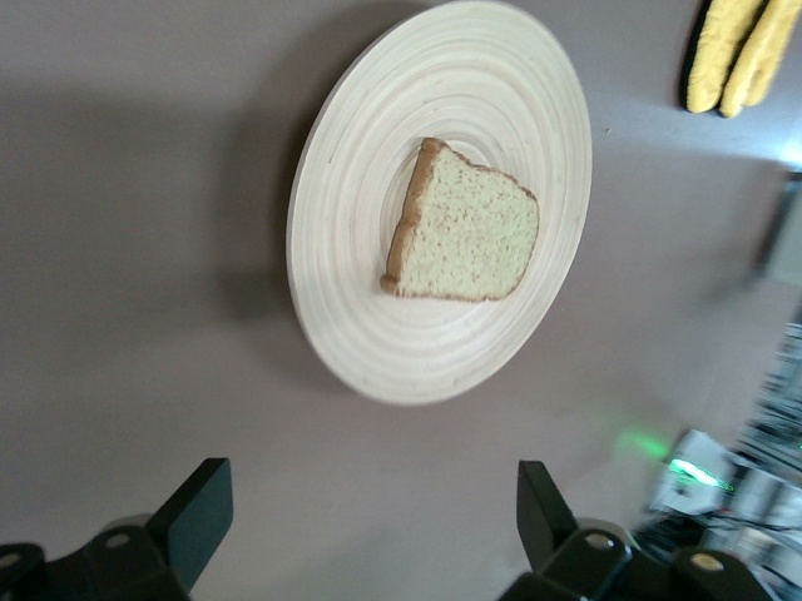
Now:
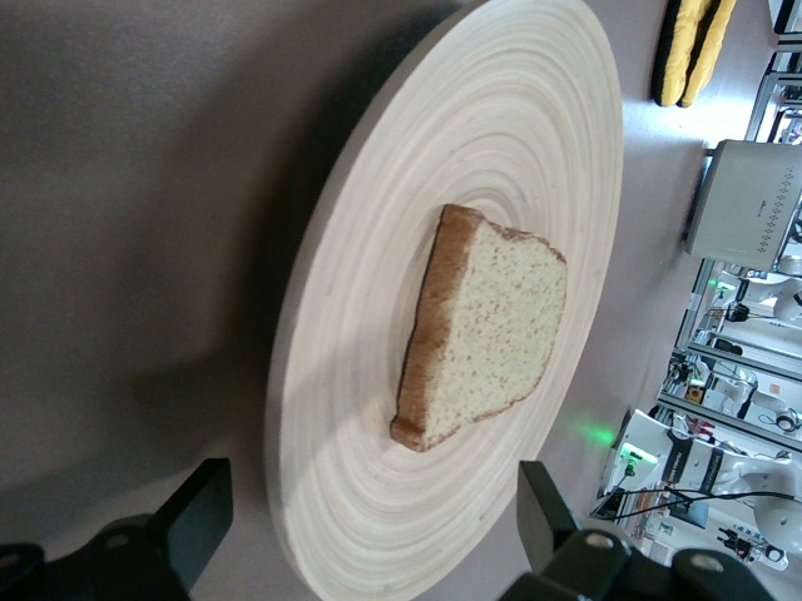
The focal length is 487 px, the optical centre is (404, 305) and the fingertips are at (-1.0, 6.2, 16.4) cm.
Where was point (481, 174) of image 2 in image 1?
[456, 122]
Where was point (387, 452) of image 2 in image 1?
[377, 296]
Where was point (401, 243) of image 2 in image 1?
[388, 154]
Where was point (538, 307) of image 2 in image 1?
[508, 229]
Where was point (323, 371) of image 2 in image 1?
[327, 209]
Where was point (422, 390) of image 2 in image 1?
[400, 254]
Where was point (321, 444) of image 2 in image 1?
[324, 255]
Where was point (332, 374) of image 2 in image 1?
[334, 217]
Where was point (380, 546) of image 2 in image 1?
[364, 353]
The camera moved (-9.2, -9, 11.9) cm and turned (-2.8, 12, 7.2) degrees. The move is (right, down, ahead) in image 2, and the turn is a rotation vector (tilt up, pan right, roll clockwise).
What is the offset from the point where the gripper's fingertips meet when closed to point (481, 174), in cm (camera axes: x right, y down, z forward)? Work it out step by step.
Match in image 1: (456, 122)
Lens distortion: small
Corrected for the turn = (456, 122) rotated by (2.8, -12, -7.2) degrees = (328, 95)
Disparity in x = 328 - 481 = -153 px
Pixels from centre = 328 - 404 = -76 px
Depth = (focal length · move right - pixels from centre · move ahead) / disparity = (487 · (-9.2) - (-76) · 11.9) / (-153) = (-4480.4 - (-904.4)) / (-153) = -3576 / (-153) = 23.4 cm
Right of the camera = (x - centre x) · depth / focal length = (481 - 404) · 23.4 / 487 = 3.7 cm
Down from the camera = (y - centre y) · depth / focal length = (174 - 305) · 23.4 / 487 = -6.3 cm
Offset = (right, down, depth) - fingertips = (3.7, -6.3, 23.4) - (-1.0, 6.2, 16.4) = (4.7, -12.5, 7.0) cm
If I closed now, would that point be between the fingertips? no
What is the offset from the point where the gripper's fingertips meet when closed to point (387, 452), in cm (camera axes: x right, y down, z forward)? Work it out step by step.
Match in image 1: (377, 296)
Lens distortion: small
Corrected for the turn = (377, 296) rotated by (2.8, -12, -7.2) degrees = (270, 282)
Disparity in y = 282 - 452 = -170 px
Pixels from centre = 282 - 305 = -23 px
Depth = (focal length · move down - pixels from centre · move ahead) / disparity = (487 · (-9) - (-23) · 11.9) / (-170) = (-4383 - (-273.7)) / (-170) = -4109.3 / (-170) = 24.2 cm
Right of the camera = (x - centre x) · depth / focal length = (387 - 404) · 24.2 / 487 = -0.8 cm
Down from the camera = (y - centre y) · depth / focal length = (452 - 305) · 24.2 / 487 = 7.3 cm
Offset = (right, down, depth) - fingertips = (-0.8, 7.3, 24.2) - (-1.0, 6.2, 16.4) = (0.2, 1.1, 7.8) cm
If I closed now, would that point be between the fingertips? no
